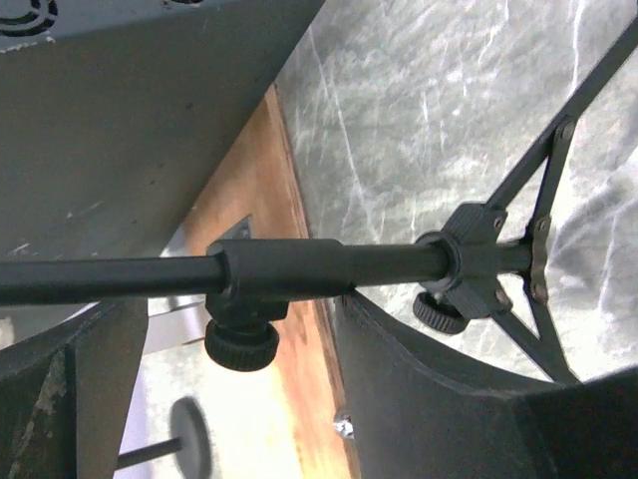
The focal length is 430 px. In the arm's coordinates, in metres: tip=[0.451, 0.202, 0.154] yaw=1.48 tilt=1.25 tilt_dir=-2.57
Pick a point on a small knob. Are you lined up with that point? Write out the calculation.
Small knob: pixel (434, 313)
Where the gripper would land if lowered straight down: (491, 271)
Offset right in the picture ~ 0.018 m (measured parallel to the ground, though from here the point appears left of the landing spot)
Offset up in the picture ~ -0.012 m
Picture right, in the arm's axes = (cos(yaw), sin(yaw)) = (cos(1.48), sin(1.48)) = (0.091, 0.996)
Picture up, in the arm's axes = (-sin(yaw), cos(yaw)) = (-0.996, 0.091)
Move = offset right * picture right + offset up * picture up = 0.018 * (0.091, 0.996) + (-0.012) * (-0.996, 0.091) = (0.014, 0.017) m
New position = tip + move = (0.451, 0.202) + (0.014, 0.017) = (0.465, 0.219) m
Length of the move = sqrt(0.014**2 + 0.017**2) = 0.022 m
Lined up (within 0.02 m)? 0.022 >= 0.02, so no
